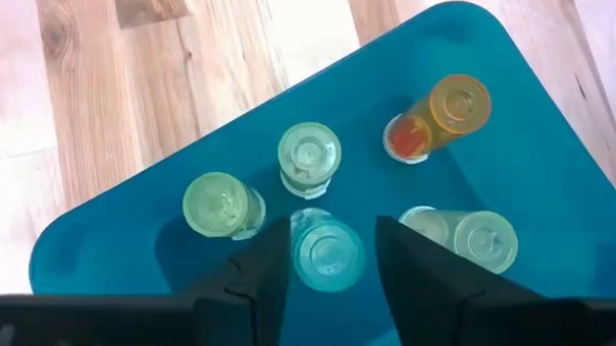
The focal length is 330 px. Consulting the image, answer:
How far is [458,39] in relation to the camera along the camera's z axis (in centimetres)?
13.3

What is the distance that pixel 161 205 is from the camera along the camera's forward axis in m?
0.119

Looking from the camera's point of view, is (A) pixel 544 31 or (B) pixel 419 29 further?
(A) pixel 544 31

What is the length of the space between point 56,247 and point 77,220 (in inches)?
0.45

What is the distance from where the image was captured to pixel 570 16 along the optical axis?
19.7cm

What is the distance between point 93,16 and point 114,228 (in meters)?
0.137

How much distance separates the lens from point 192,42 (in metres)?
0.185

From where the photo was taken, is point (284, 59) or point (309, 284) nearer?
point (309, 284)

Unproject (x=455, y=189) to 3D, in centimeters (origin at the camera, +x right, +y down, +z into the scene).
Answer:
(8.0, 0.9, 18.0)

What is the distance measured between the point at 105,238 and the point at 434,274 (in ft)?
0.384

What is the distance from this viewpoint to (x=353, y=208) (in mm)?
177

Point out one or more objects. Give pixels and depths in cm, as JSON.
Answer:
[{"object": "basket", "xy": [546, 170], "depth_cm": 13.8}, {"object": "teal bottle", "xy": [325, 252], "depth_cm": 10.7}]

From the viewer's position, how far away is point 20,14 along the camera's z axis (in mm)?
183

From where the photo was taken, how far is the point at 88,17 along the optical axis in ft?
0.605

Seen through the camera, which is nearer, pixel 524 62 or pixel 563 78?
pixel 524 62

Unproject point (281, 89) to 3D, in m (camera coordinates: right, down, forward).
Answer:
(-0.015, -0.047, 0.184)

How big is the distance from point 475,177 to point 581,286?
0.218 feet

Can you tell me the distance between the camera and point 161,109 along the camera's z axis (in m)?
0.180
